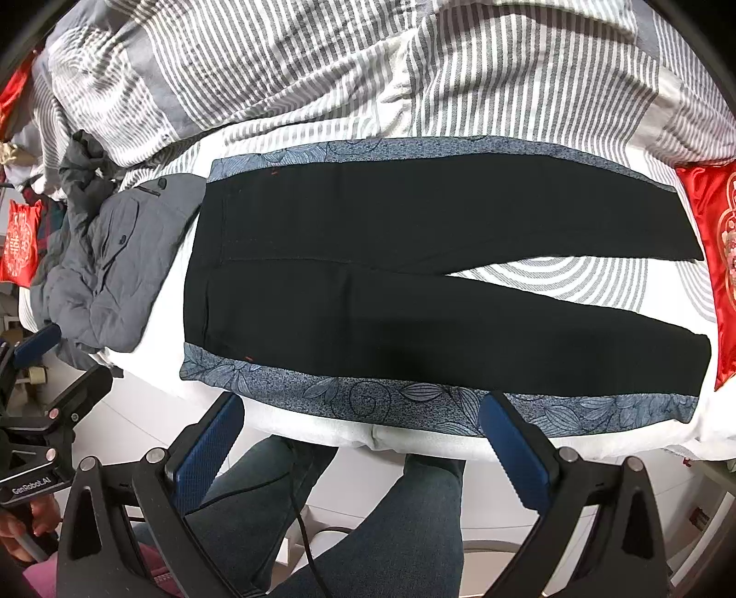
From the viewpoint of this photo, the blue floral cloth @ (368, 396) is 33.3 cm away.
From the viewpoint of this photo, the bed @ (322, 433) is 36.1 cm away.
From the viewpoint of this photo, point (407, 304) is 32.5 cm away.
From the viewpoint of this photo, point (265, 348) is 35.0 cm away.
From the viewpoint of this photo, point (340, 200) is 35.0 cm away.
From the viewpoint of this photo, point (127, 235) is 45.2 cm away.
